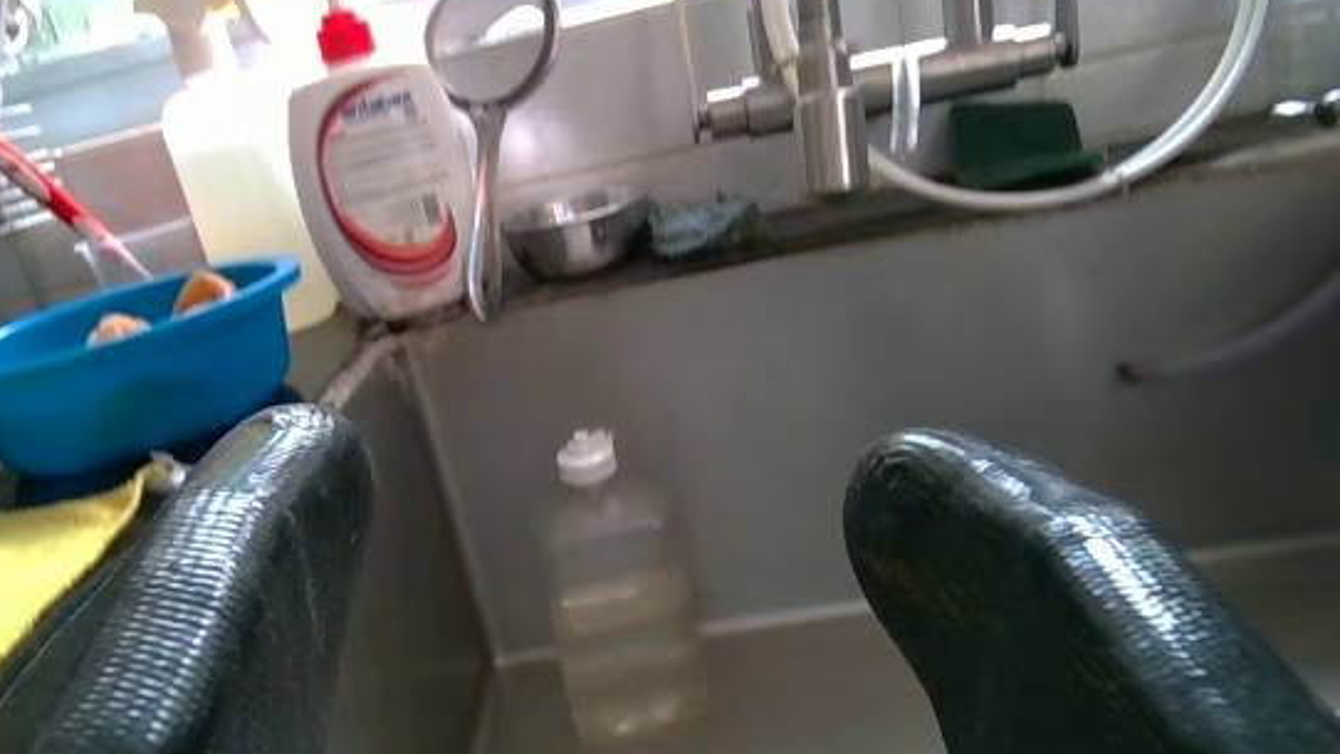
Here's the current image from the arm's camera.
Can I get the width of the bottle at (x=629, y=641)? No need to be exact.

I'd put it at 0.07 m.

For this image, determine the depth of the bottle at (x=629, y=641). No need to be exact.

0.52 m.

